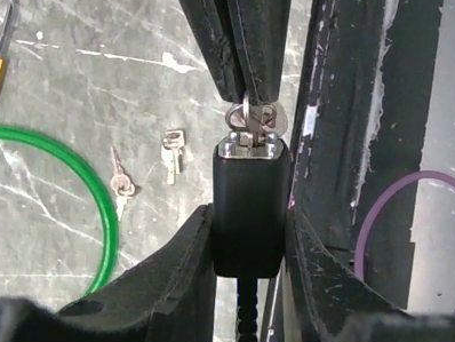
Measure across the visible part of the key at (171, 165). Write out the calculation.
Real size ≈ 5.3 cm
Endpoints: (170, 184), (174, 130)
Apparent size = √((174 − 170)² + (184 − 130)²) = 54 px
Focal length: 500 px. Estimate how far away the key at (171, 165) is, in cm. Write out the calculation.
Depth = focal length × real size / apparent size = 500 × 5.3 / 54 = 49.1 cm
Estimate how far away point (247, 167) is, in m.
0.119
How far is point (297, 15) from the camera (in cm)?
48.0
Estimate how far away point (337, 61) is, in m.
0.480
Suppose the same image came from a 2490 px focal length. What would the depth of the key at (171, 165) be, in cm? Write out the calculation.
Depth = focal length × real size / apparent size = 2490 × 5.3 / 54 = 244.4 cm
